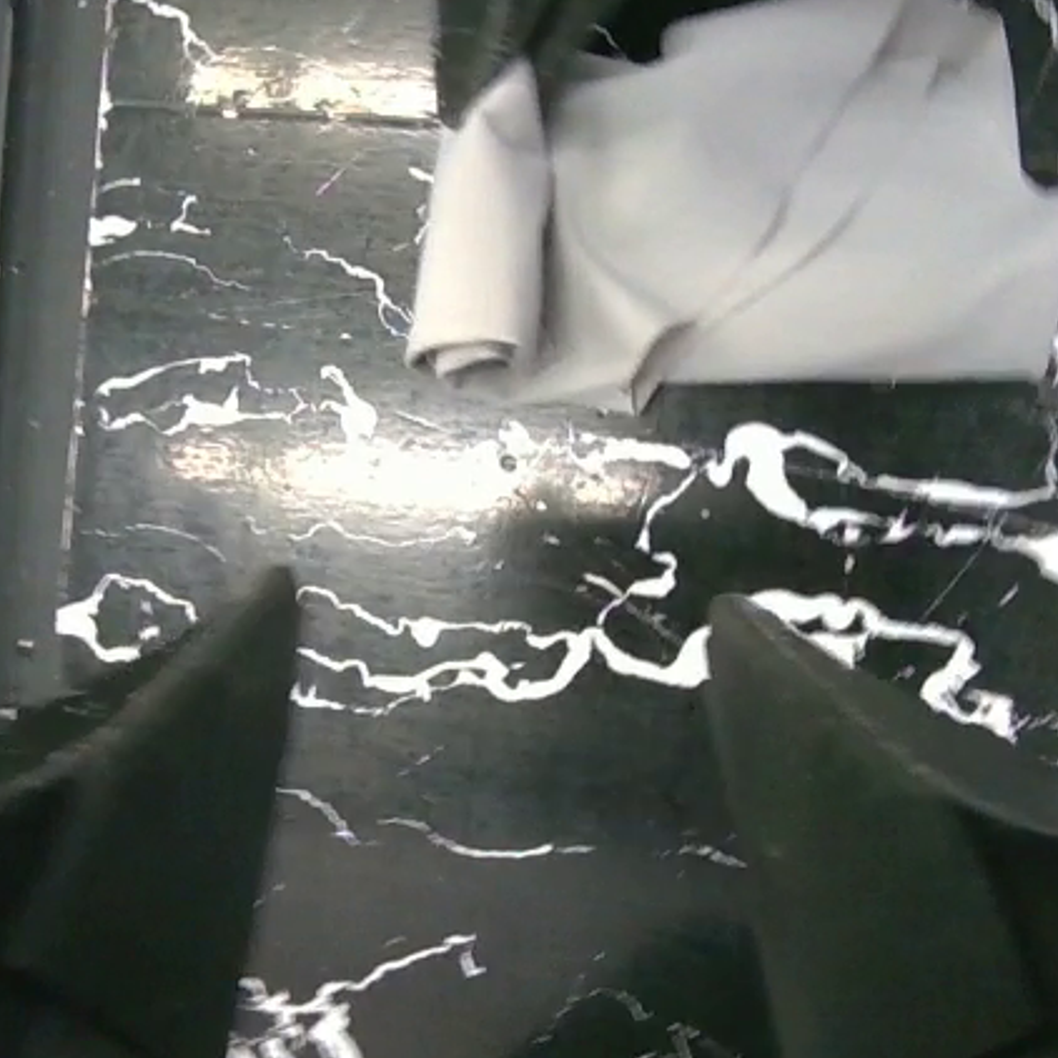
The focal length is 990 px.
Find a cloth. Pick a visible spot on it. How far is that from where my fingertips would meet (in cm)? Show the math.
Where the fingertips would meet: at (494, 617), depth ≈ 14.9 cm
Cloth: at (783, 201), depth ≈ 22.6 cm
Forward = object depth − fingertip depth = 22.6 − 14.9 = 7.7 cm
Right of the fingertips ≈ 6.6 cm
Down from the fingertips ≈ -8.6 cm
Distance = √(forward² + right² + down²) = √(7.7² + 6.6² + (-8.6)²) = 13.3 cm
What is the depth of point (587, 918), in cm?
24.6
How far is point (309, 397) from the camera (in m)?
0.253
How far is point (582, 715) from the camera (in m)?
0.244
